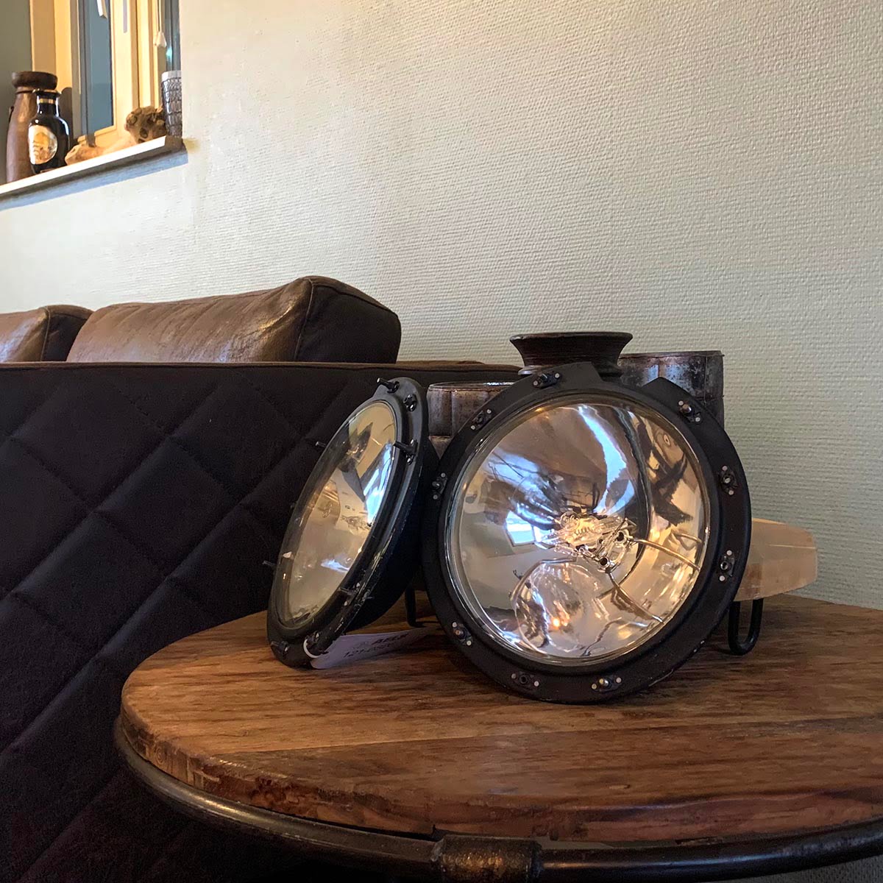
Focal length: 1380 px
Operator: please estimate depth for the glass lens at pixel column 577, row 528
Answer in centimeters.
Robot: Depth: 100.1 cm.
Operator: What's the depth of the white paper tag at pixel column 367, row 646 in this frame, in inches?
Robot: Somewhere near 40.0 in.
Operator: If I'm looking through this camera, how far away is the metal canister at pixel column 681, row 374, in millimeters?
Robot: It's 1097 mm away.
